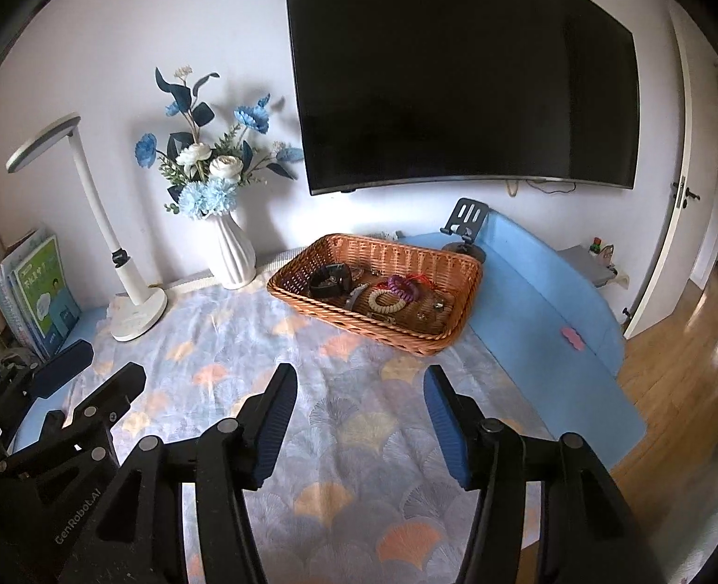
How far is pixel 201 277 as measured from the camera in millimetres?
561

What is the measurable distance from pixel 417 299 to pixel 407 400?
0.165m

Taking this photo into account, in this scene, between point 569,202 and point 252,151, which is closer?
point 252,151

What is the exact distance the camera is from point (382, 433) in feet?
0.925

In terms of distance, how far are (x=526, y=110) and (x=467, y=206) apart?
0.245 meters

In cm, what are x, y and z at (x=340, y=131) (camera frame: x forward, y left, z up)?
(40.1, 2.9, 25.2)

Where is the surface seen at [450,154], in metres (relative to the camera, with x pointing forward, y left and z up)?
(0.445, -0.160, 0.242)

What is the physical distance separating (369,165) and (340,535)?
0.497 meters

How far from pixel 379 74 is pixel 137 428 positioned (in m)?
0.639

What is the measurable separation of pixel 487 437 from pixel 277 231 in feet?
1.904

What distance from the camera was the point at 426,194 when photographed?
0.591 metres

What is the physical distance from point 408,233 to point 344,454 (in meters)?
0.501

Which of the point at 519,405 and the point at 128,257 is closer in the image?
the point at 519,405

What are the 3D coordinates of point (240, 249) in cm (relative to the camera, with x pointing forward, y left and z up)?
(49.1, 21.8, 7.8)

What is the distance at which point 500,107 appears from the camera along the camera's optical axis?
15.75 inches

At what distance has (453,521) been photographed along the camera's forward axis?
0.192m

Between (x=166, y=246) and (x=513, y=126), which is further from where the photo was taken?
(x=166, y=246)

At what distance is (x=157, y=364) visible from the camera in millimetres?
383

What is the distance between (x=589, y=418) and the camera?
243 millimetres

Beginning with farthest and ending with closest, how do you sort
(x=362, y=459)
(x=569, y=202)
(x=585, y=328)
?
(x=569, y=202), (x=585, y=328), (x=362, y=459)

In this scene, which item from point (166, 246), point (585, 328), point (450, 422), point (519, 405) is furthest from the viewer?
point (166, 246)

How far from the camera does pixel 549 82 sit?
36.7 centimetres

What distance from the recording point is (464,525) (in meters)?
0.186
